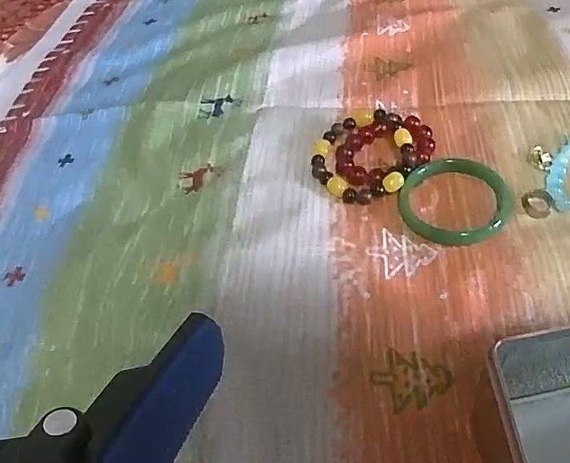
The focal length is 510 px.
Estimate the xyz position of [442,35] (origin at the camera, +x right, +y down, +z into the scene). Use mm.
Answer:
(147, -191, 448)

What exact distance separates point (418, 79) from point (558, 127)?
12.8cm

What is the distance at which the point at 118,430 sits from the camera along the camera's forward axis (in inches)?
3.03

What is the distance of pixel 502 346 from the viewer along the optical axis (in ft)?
0.60

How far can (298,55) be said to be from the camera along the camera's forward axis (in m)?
0.45

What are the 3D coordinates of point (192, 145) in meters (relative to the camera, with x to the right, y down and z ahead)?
(-0.075, -0.065, 0.389)

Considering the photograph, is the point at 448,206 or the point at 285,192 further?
the point at 285,192

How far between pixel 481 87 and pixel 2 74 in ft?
1.78

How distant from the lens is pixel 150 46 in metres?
0.51

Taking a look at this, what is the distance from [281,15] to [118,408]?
499mm

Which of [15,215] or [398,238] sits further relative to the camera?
[15,215]

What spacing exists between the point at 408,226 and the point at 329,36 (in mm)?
247

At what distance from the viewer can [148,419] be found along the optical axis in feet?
0.28

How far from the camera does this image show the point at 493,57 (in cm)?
41.1

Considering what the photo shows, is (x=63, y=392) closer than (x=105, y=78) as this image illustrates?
Yes

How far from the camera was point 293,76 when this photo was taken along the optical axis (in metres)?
0.43

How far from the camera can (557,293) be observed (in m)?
0.26

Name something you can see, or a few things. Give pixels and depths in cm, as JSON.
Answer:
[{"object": "striped cloth", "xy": [286, 377], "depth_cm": 25.4}]
